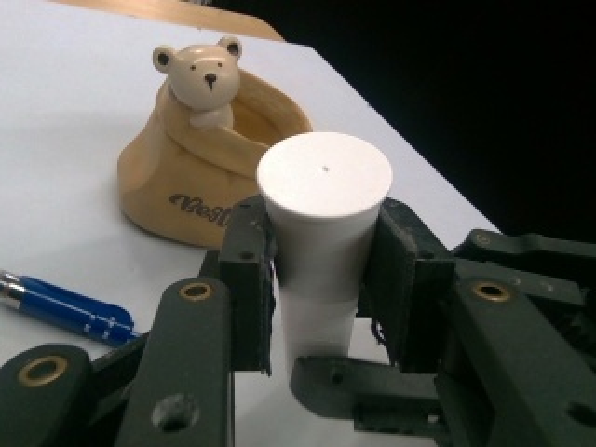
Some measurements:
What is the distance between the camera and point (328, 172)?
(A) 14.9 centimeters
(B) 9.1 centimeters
B
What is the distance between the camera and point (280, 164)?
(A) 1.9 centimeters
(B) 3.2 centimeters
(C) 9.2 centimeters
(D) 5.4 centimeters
C
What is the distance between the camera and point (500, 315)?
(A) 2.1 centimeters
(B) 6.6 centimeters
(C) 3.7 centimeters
B
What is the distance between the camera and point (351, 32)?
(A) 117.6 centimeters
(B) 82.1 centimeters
A
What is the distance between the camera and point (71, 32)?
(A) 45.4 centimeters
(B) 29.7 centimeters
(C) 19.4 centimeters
B
